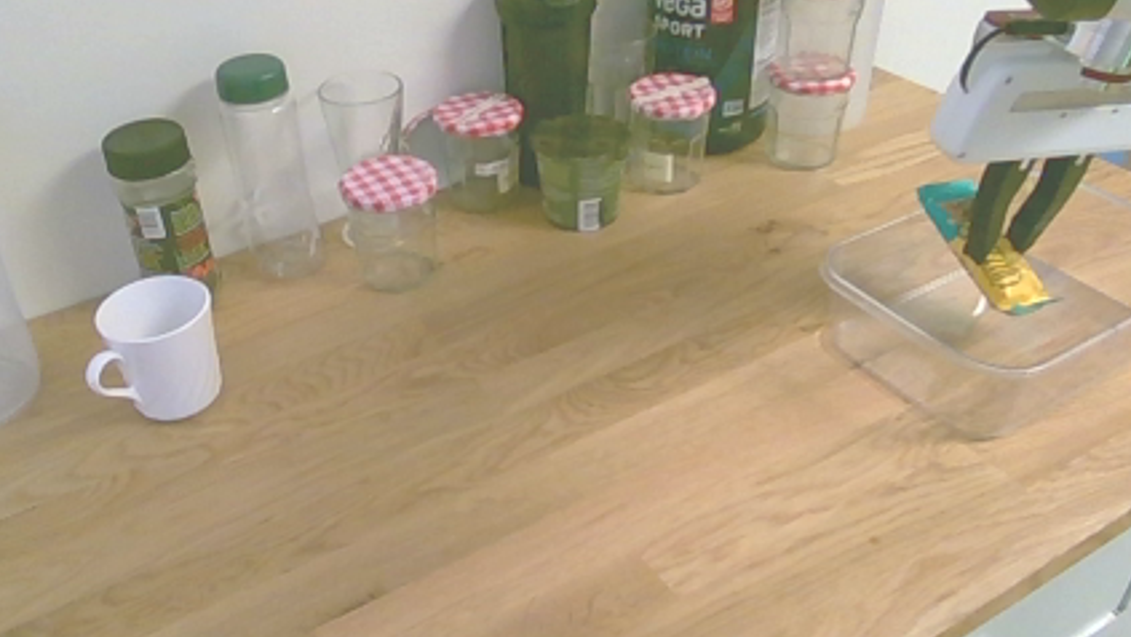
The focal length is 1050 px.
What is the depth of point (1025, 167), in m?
0.731
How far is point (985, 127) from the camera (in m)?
0.687
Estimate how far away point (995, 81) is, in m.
0.665
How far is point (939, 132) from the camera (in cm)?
70.5
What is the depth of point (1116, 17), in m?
0.560
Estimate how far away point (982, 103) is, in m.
0.674
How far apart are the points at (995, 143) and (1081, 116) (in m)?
0.063
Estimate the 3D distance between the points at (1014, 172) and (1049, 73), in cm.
8.3
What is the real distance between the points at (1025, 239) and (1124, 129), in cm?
10.1
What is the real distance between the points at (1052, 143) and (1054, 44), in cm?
7.0
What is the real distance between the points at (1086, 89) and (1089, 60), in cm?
3.6
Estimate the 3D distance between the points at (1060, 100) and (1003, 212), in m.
0.092
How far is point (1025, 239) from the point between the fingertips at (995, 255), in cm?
2.3
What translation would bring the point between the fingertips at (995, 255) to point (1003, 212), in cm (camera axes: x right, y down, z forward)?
-1.7, -2.7, -4.5
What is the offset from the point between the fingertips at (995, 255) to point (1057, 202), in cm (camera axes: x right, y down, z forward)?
2.6, -3.6, -3.8
